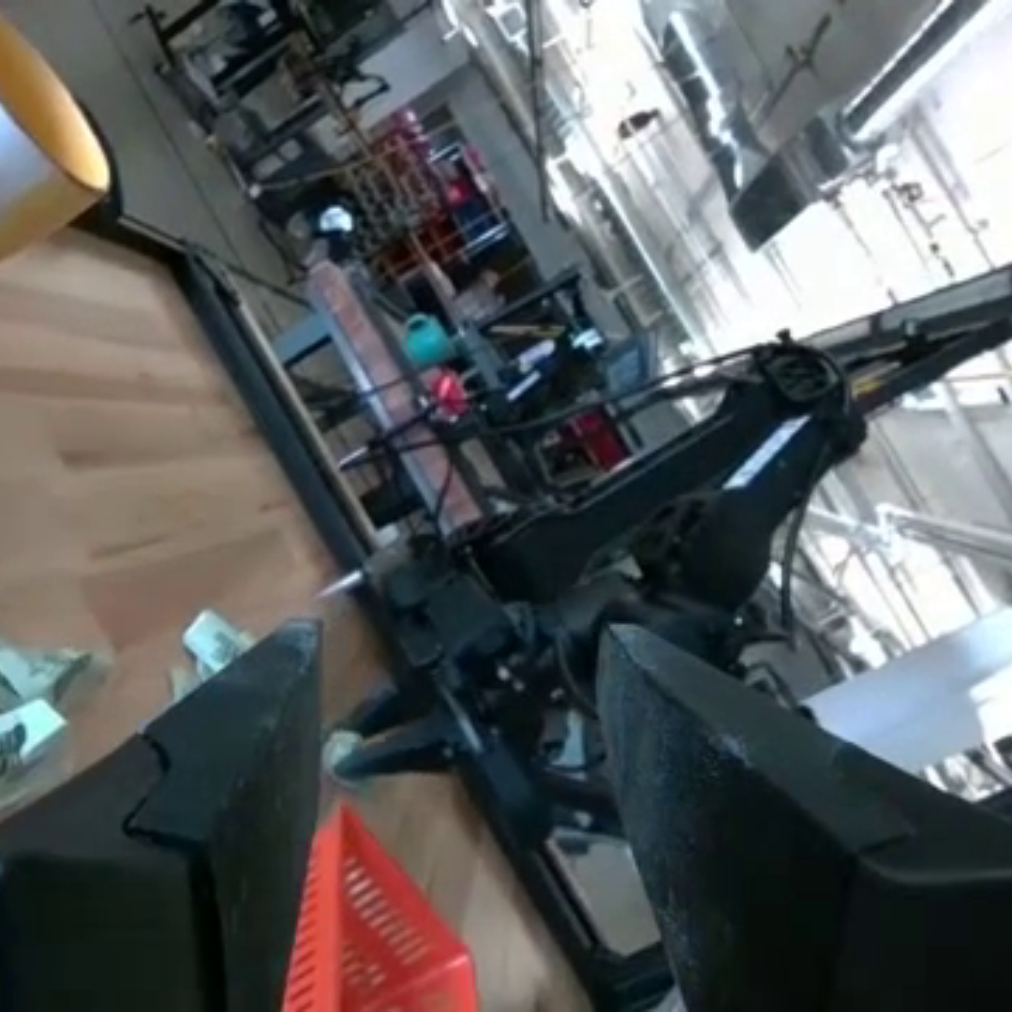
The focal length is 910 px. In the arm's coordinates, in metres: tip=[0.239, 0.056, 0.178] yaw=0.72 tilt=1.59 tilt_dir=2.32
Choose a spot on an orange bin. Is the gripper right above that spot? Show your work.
Orange bin: pixel (380, 959)
Where the gripper would land: left of the image
Error right in the image: about 0.223 m
Error up in the image: about 0.239 m
Image right, in the arm's axes = (cos(yaw), sin(yaw)) = (cos(0.72), sin(0.72)) = (0.752, 0.659)
Image up, in the arm's axes = (-sin(yaw), cos(yaw)) = (-0.659, 0.752)
Move = error right * image right + error up * image up = 0.223 * (0.752, 0.659) + 0.239 * (-0.659, 0.752) = (0.010, 0.327) m
New position = tip + move = (0.239, 0.056) + (0.010, 0.327) = (0.249, 0.383) m
Length of the move = sqrt(0.010^2 + 0.327^2) = 0.327 m
Lined up (within 0.02 m)? 0.327 >= 0.02, so no
